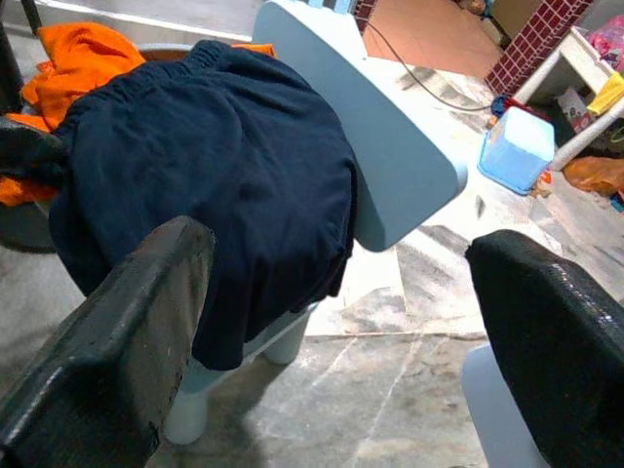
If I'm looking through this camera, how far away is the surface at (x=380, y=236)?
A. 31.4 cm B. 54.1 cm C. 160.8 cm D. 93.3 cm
B.
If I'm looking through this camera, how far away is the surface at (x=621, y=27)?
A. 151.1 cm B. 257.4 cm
A.
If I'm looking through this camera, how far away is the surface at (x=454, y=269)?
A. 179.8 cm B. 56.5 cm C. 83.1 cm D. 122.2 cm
D.
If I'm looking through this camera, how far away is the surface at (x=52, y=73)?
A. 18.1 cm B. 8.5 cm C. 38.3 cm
C.
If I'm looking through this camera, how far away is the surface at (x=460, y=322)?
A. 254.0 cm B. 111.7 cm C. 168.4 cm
B.
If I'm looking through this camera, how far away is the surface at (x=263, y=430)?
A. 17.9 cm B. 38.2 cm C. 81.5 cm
C.
